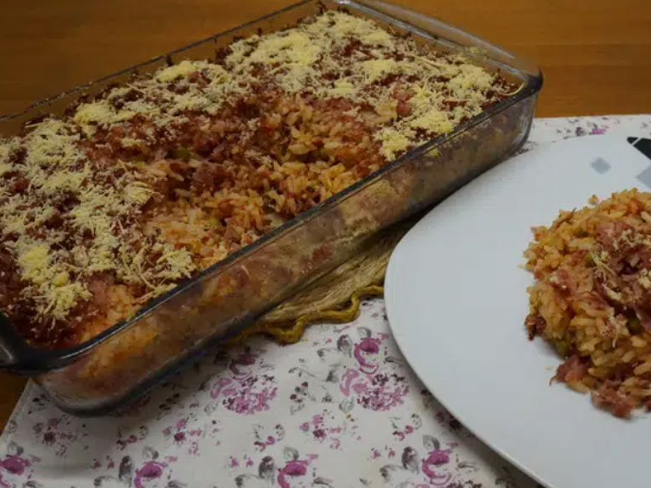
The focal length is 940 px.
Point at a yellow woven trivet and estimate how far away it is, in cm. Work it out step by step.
Pixel: (332, 293)
Edge pixels: (234, 342), (413, 222)
Span in the image = sqrt((413 - 234)**2 + (342 - 222)**2) = 216 px
Real span ~ 11.3 cm
Depth = focal length * real span / span in the image = 940 * 11.3 / 216 = 49.2 cm
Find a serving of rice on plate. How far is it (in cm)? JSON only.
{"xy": [642, 301], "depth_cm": 44.1}
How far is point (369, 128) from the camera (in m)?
0.521
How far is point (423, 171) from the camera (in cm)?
51.0
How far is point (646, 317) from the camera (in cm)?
44.1
